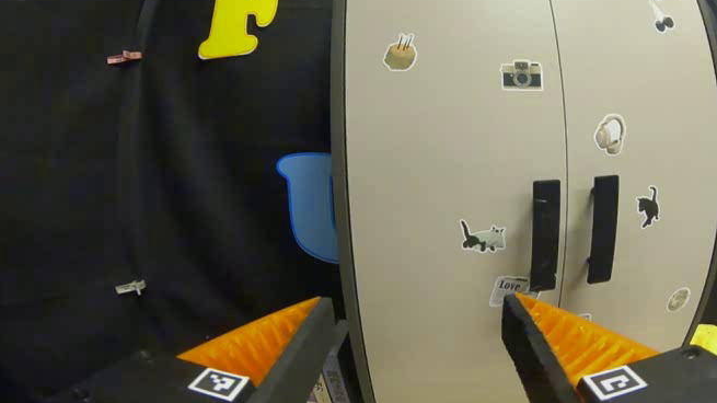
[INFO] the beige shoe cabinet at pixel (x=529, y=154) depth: 363 mm
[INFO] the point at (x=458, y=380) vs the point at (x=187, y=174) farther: the point at (x=187, y=174)
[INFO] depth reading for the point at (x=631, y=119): 323 mm
